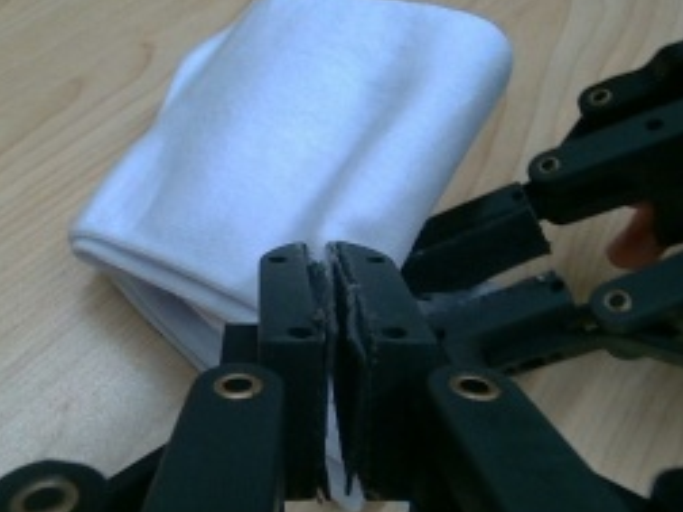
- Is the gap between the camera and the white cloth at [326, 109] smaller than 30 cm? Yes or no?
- yes
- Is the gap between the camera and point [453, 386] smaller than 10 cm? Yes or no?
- yes
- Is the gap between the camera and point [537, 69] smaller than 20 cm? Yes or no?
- no
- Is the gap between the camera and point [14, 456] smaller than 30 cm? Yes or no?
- yes
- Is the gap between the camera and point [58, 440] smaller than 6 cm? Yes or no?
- no
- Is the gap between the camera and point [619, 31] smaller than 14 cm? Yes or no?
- no
